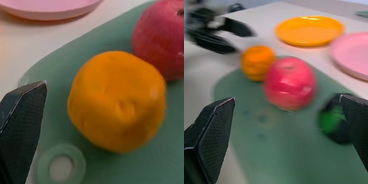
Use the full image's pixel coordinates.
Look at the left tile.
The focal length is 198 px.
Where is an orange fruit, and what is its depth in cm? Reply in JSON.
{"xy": [116, 98], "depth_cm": 11.7}
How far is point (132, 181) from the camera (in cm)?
13.6
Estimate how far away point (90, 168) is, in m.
0.14
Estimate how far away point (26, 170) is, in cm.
7.3
